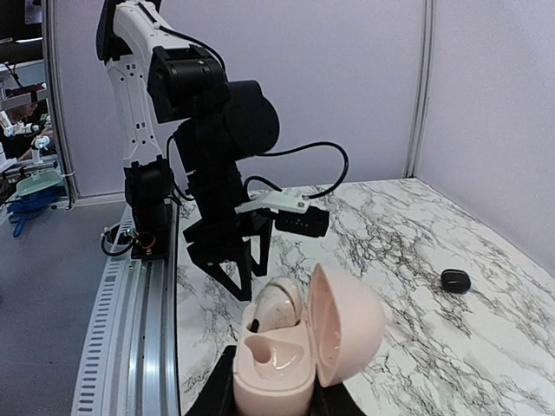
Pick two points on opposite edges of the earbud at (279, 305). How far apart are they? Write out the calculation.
Actual span ≈ 1.4 cm
Edges: (257, 305), (302, 305)
Span in pixels = 302 − 257 = 45 px
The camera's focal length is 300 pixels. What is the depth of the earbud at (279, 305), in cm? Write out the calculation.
Distance from the camera = focal length × actual span ÷ span in pixels = 300 × 1.4 ÷ 45 = 9.3 cm
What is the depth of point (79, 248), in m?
0.504
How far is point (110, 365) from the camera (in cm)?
29.2
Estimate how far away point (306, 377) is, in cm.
6.2
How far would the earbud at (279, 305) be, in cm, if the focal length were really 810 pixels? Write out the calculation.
Distance from the camera = focal length × actual span ÷ span in pixels = 810 × 1.4 ÷ 45 = 25.2 cm
